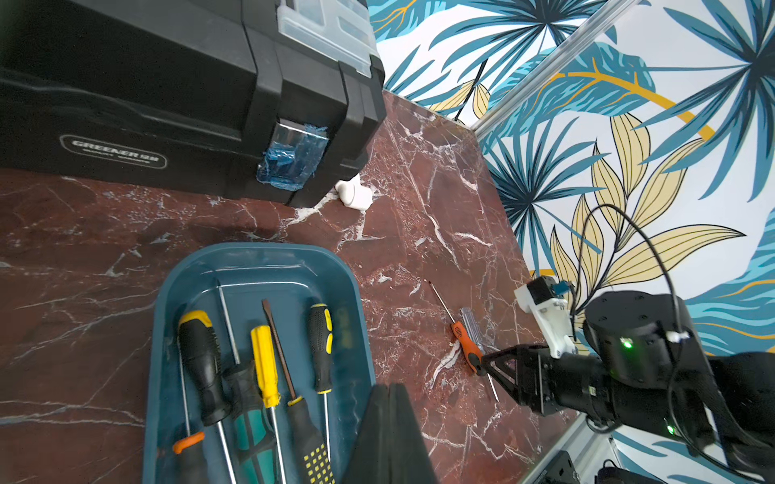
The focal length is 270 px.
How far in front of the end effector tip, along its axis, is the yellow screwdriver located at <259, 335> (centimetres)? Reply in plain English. Looking down the gripper's axis, the fingertips are behind the yellow screwdriver located at <259, 335> by 12.9 centimetres.
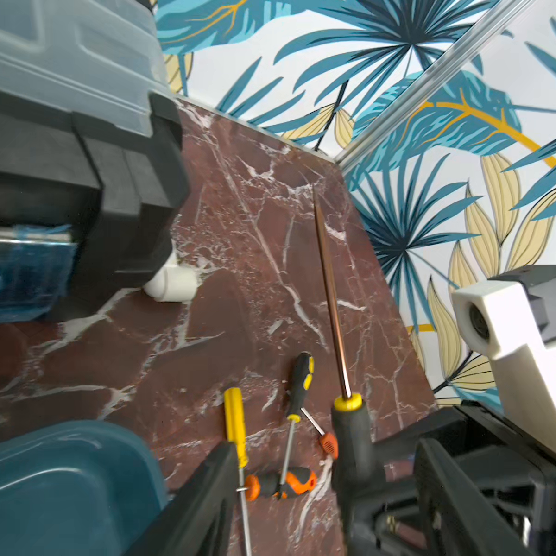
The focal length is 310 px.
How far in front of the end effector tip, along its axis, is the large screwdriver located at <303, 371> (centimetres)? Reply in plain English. Looking down the gripper's axis, the fingertips are behind the large screwdriver located at <303, 371> by 23.1 centimetres.
